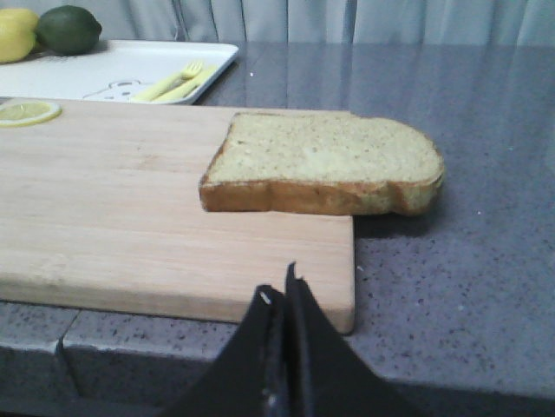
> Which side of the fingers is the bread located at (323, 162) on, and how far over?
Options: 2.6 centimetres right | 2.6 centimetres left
2.6 centimetres right
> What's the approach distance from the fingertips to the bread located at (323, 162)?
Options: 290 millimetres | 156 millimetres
156 millimetres
